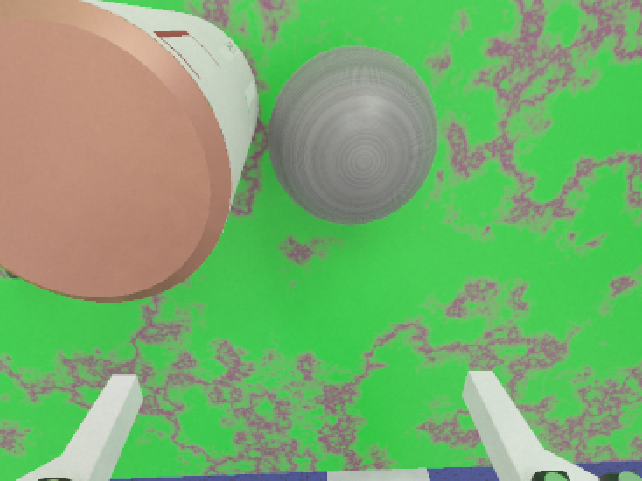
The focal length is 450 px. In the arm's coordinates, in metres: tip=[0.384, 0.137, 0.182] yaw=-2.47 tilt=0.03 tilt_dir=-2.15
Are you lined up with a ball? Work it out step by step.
Ball: pixel (352, 135)
Spot straight below the gripper: (295, 220)
Error right in the image ≈ 0.019 m
Error up in the image ≈ 0.054 m
Image right, in the arm's axes = (cos(yaw), sin(yaw)) = (cos(-2.47), sin(-2.47)) = (-0.783, -0.622)
Image up, in the arm's axes = (-sin(yaw), cos(yaw)) = (0.622, -0.783)
Move = error right · image right + error up · image up = 0.019 · (-0.783, -0.622) + 0.054 · (0.622, -0.783) = (0.019, -0.054) m
New position = tip + move = (0.384, 0.137) + (0.019, -0.054) = (0.403, 0.083) m
Distance to move = √(0.019² + (-0.054)²) = 0.057 m
Lined up (within 0.02 m)? 0.057 ≥ 0.02, so no
